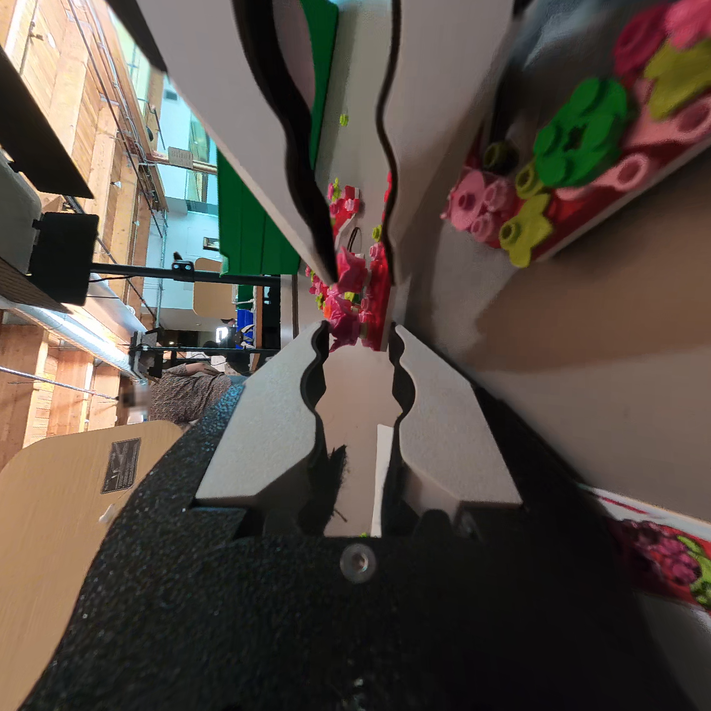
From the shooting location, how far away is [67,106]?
4.00 meters

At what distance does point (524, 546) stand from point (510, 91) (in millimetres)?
125

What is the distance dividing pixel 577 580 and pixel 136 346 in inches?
69.29

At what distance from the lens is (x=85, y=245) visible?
0.51 metres

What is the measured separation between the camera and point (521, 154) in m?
0.09

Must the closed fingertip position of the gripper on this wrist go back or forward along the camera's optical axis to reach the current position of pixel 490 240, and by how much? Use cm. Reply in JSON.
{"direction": "back", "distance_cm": 6.9}

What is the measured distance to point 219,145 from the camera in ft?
0.24

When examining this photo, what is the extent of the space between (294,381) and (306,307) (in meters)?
0.29

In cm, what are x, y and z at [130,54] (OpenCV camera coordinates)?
(-375.8, -501.2, 497.5)

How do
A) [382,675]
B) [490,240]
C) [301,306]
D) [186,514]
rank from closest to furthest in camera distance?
[382,675] → [186,514] → [490,240] → [301,306]

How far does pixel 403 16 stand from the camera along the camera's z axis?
50 millimetres

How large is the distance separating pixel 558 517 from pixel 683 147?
2.60 inches

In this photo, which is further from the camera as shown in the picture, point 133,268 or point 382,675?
point 133,268

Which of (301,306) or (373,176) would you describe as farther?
(301,306)

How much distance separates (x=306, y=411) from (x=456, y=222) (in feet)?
0.25

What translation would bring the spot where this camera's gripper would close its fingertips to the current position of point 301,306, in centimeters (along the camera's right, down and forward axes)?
(-7.4, -5.1, 25.1)

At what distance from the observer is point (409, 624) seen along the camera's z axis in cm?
4.3

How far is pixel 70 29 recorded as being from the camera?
4.17m

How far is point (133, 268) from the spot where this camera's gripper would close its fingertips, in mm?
583

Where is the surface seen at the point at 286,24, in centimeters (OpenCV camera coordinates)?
(-1.8, -8.7, 7.9)

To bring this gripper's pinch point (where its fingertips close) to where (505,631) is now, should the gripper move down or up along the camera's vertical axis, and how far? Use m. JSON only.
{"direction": "down", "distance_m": 0.055}

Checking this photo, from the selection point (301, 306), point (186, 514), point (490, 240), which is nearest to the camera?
point (186, 514)

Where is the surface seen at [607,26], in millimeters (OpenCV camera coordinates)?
(58, -75, 68)

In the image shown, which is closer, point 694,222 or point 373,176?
point 694,222

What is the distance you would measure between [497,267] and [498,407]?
0.147 feet

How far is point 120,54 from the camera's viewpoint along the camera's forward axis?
476.0cm

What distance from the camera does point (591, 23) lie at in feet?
0.23
